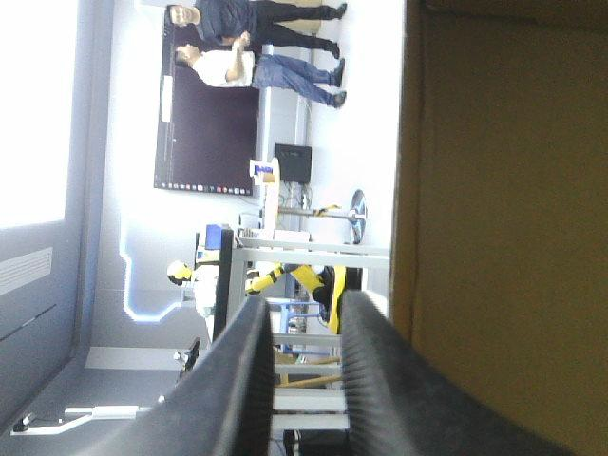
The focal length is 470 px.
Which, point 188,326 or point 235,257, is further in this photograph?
point 188,326

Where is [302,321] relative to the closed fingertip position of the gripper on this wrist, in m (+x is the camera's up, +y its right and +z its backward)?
(-1.387, 0.021, -5.552)

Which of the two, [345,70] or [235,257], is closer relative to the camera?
[235,257]

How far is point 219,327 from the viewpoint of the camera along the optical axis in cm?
217.5

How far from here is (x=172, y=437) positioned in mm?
62

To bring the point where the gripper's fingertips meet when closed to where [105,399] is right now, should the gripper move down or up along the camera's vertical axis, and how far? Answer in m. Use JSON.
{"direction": "down", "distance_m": 2.219}

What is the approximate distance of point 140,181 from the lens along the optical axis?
619.0 centimetres

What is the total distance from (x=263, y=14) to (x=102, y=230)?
3.583 m

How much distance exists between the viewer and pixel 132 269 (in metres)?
6.299

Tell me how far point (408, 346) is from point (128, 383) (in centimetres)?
651.5

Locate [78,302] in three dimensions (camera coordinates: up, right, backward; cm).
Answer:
(-125.3, -282.7, -602.9)

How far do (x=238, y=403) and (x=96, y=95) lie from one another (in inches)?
255.50

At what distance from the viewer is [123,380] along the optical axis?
587.3 cm

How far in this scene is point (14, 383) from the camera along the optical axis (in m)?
4.598

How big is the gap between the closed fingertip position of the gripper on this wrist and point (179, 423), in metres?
0.057

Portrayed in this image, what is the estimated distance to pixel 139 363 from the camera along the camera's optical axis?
628.0cm

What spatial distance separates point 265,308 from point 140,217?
6.498m

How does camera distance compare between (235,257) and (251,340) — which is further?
(235,257)

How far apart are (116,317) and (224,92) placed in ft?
11.004

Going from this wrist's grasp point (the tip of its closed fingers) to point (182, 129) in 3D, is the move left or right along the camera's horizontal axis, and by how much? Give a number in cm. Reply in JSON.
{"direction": "left", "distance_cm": 157.6}

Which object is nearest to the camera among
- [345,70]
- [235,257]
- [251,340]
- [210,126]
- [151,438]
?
[151,438]

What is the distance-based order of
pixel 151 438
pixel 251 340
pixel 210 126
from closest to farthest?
pixel 151 438 → pixel 251 340 → pixel 210 126

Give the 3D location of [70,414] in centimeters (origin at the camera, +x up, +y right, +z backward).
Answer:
(-115.3, -125.7, -259.7)

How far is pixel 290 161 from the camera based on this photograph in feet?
20.912

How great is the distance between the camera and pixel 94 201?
19.732ft

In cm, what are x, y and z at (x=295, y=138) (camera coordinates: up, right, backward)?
(92.1, -6.6, -652.2)

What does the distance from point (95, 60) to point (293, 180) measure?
9.362ft
